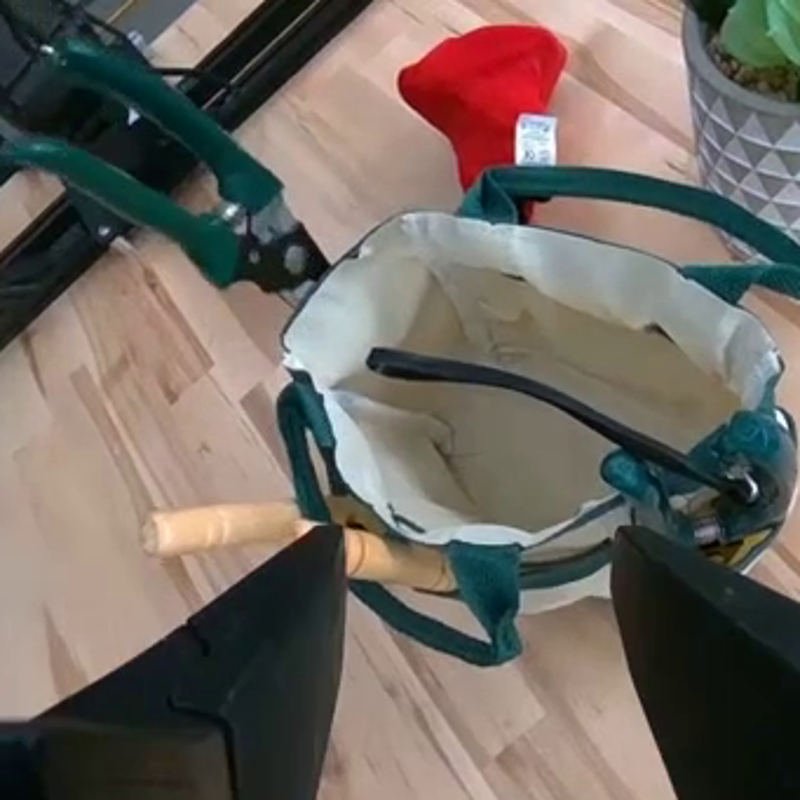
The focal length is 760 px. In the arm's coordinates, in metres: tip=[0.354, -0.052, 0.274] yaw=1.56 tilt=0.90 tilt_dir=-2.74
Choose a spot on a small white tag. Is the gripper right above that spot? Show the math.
Small white tag: pixel (533, 125)
Spot straight below the gripper: (726, 706)
Offset right in the image ≈ -0.044 m
Offset up in the image ≈ 0.297 m
Image right, in the arm's axes = (cos(yaw), sin(yaw)) = (cos(1.56), sin(1.56)) = (0.011, 1.000)
Image up, in the arm's axes = (-sin(yaw), cos(yaw)) = (-1.000, 0.011)
Move = offset right × image right + offset up × image up = -0.044 × (0.011, 1.000) + 0.297 × (-1.000, 0.011) = (-0.297, -0.041) m
New position = tip + move = (0.354, -0.052) + (-0.297, -0.041) = (0.057, -0.093) m
Length of the move = √((-0.297)² + (-0.041)²) = 0.300 m
Lined up (within 0.02 m)? 0.300 ≥ 0.02, so no
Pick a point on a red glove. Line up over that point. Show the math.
Red glove: pixel (482, 83)
Spot straight below the gripper: (726, 706)
Offset right in the image ≈ -0.073 m
Offset up in the image ≈ 0.341 m
Image right, in the arm's axes = (cos(yaw), sin(yaw)) = (cos(1.56), sin(1.56)) = (0.011, 1.000)
Image up, in the arm's axes = (-sin(yaw), cos(yaw)) = (-1.000, 0.011)
Move = offset right × image right + offset up × image up = -0.073 × (0.011, 1.000) + 0.341 × (-1.000, 0.011) = (-0.342, -0.069) m
New position = tip + move = (0.354, -0.052) + (-0.342, -0.069) = (0.012, -0.121) m
Length of the move = √((-0.342)² + (-0.069)²) = 0.349 m
Lined up before the move (within 0.02 m)? 0.349 ≥ 0.02, so no
